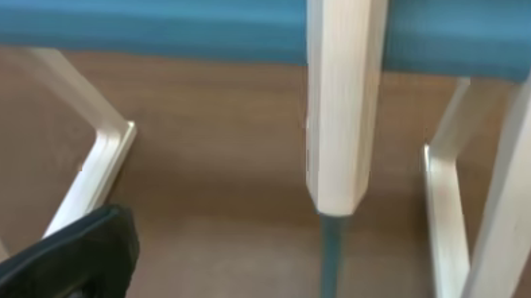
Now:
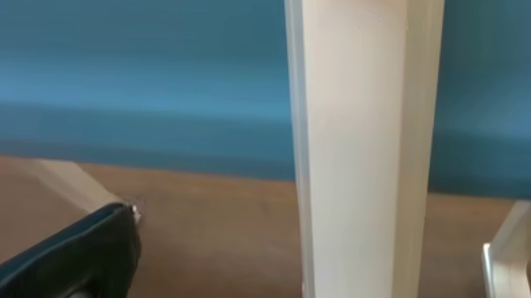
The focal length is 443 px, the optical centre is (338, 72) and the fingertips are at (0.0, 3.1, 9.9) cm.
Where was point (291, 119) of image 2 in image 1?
[306, 21]
